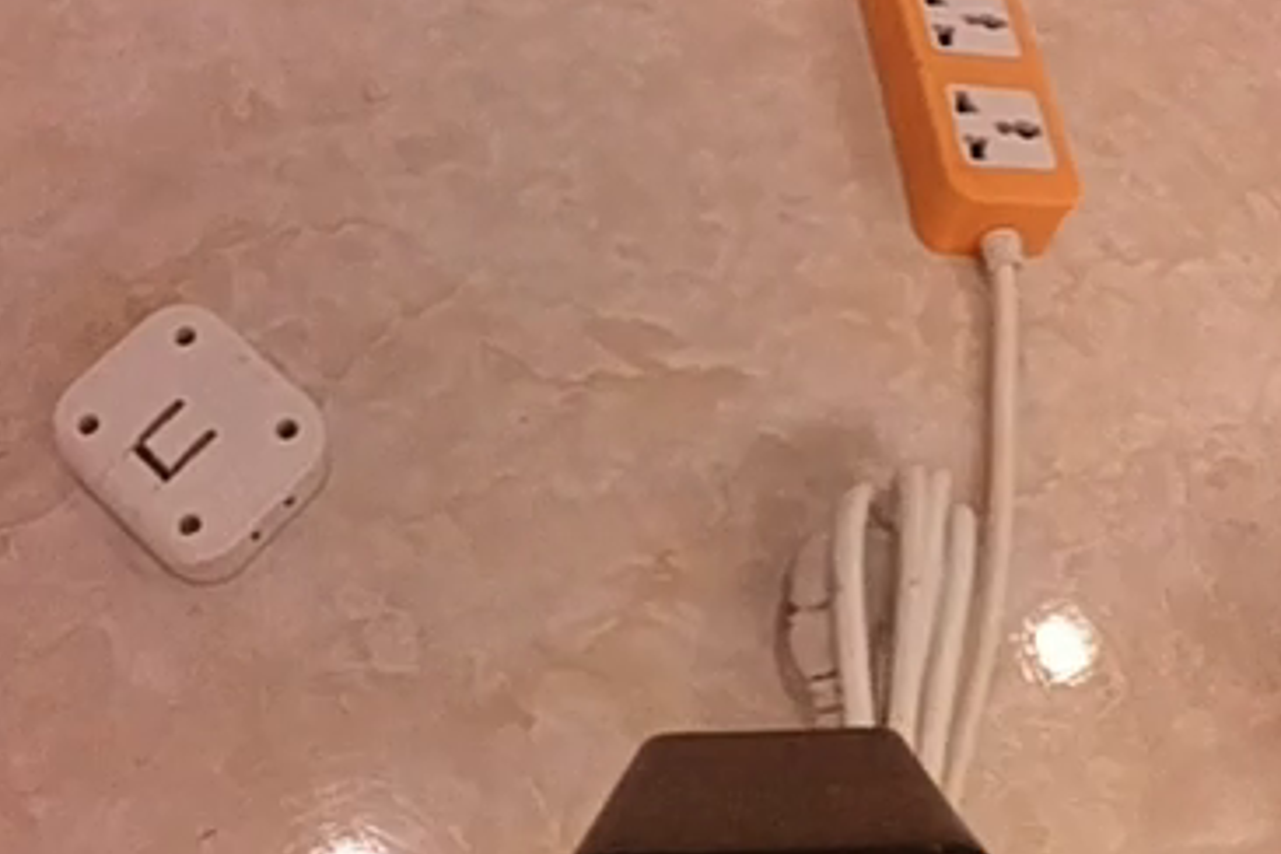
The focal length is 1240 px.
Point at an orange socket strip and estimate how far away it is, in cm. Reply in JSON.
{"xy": [978, 127], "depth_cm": 39.7}
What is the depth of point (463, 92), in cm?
39.1
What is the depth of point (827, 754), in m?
0.093
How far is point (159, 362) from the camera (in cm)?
30.0
